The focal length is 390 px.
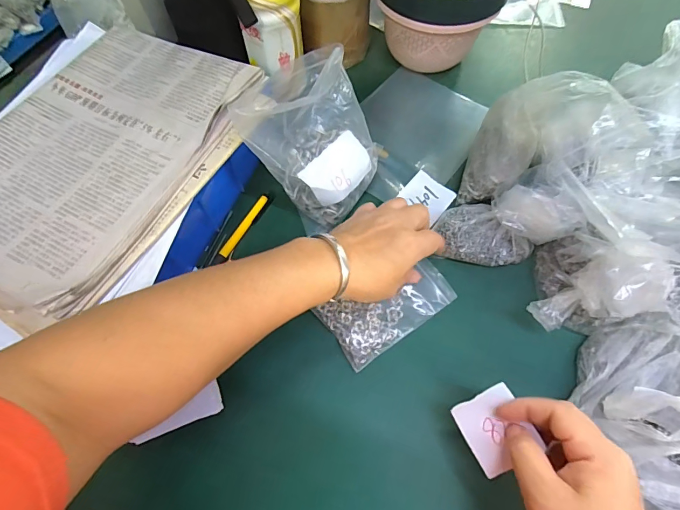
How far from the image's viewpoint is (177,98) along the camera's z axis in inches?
14.45

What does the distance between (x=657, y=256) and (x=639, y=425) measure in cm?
13.1

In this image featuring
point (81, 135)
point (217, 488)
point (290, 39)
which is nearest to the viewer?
point (217, 488)

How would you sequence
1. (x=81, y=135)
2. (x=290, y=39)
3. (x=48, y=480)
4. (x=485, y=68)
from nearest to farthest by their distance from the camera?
(x=48, y=480) < (x=81, y=135) < (x=290, y=39) < (x=485, y=68)

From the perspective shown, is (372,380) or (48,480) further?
(372,380)

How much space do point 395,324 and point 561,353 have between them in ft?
0.500

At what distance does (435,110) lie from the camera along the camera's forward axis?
0.494 metres

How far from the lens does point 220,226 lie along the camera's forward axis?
0.419m

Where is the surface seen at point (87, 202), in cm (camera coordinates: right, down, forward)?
(-20.6, -4.3, 32.0)

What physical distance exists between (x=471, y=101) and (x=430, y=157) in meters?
0.109

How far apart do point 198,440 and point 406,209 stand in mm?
269

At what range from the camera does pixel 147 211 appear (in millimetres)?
315

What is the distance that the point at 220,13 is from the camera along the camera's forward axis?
408 mm

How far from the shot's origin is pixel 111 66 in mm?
390

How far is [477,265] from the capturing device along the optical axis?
15.64 inches

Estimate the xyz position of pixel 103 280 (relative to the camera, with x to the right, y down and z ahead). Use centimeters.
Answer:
(-17.5, 1.9, 29.0)

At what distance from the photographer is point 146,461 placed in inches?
12.92

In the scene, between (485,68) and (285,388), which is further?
(485,68)

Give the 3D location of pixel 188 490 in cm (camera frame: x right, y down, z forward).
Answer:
(-12.3, 19.2, 32.0)

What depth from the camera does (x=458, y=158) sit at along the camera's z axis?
1.516 feet

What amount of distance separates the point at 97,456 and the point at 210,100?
11.51 inches

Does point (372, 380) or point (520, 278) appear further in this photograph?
point (520, 278)

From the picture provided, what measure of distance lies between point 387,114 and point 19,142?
37.7cm
